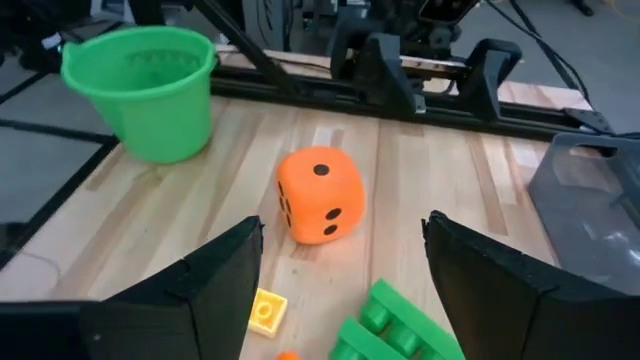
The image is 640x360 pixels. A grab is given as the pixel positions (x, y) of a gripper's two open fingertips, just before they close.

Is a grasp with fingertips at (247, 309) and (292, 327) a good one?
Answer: Yes

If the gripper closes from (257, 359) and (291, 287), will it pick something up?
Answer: Yes

